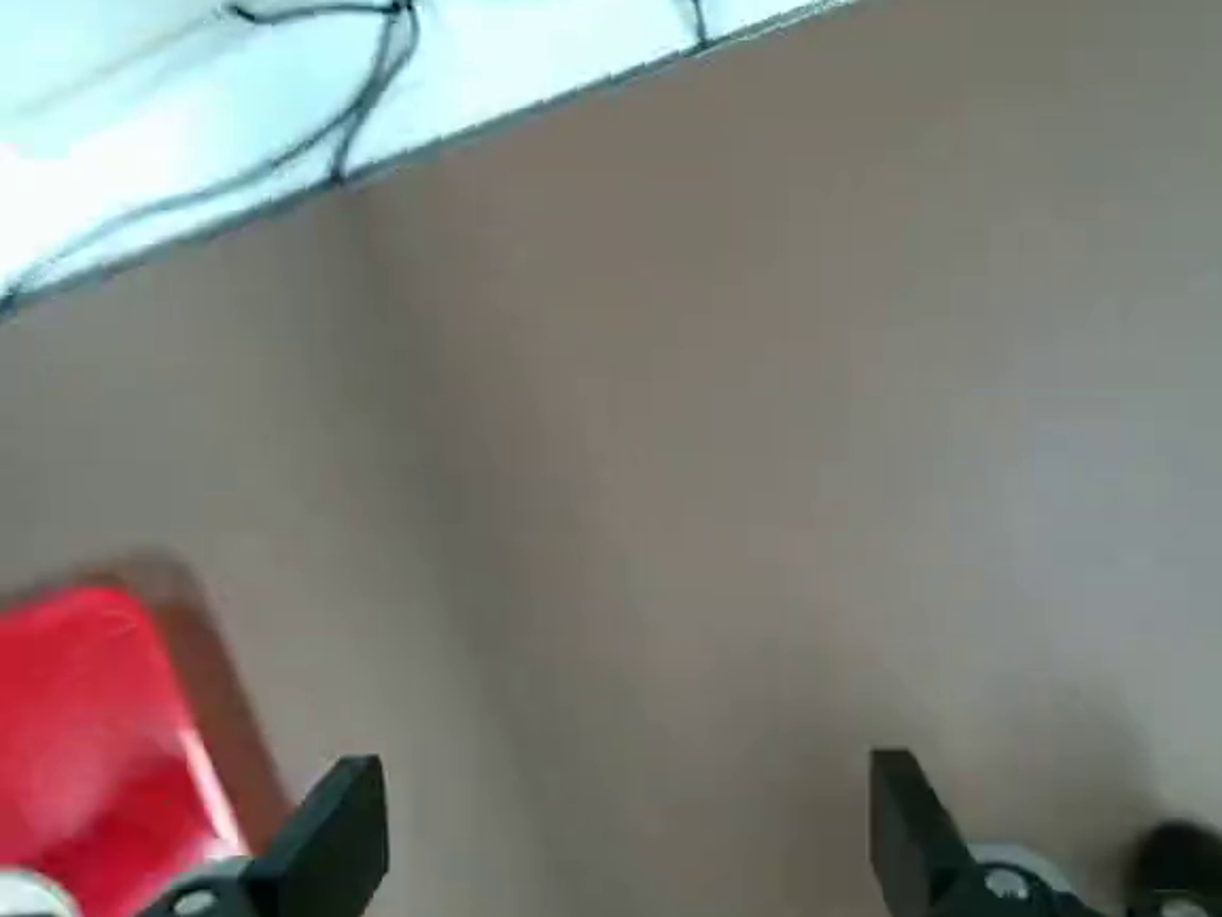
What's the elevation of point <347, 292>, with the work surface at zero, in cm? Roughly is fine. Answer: Its height is 0cm.
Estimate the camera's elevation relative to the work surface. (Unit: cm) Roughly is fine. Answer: The camera is at 55cm.
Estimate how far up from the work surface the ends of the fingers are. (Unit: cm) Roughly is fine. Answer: I'd estimate 40cm.
